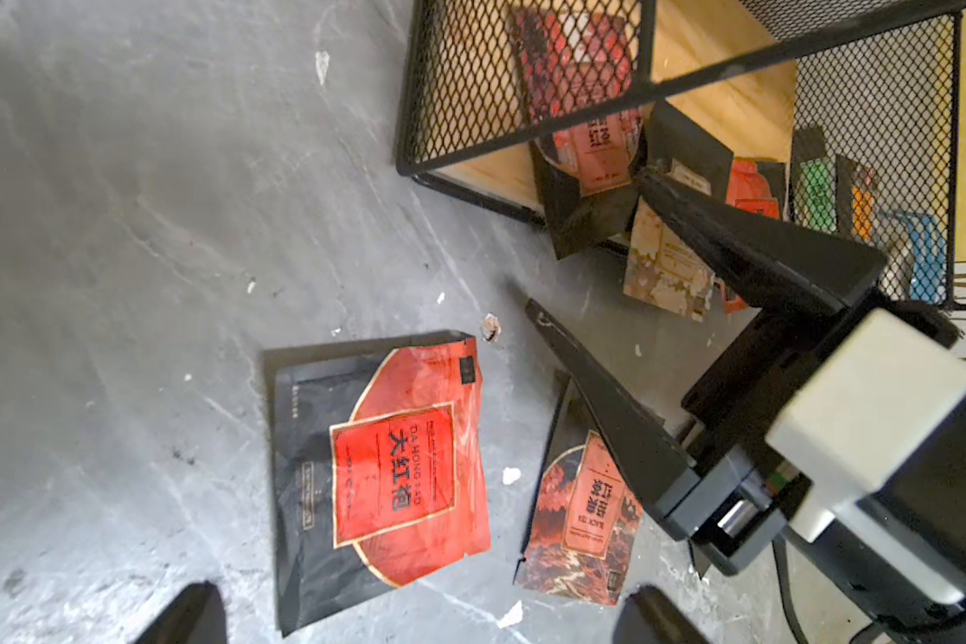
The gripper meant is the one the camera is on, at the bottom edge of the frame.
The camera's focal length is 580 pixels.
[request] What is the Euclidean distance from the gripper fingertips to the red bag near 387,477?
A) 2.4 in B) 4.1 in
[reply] B)
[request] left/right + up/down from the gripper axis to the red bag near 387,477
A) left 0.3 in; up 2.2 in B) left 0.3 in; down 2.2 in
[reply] B)
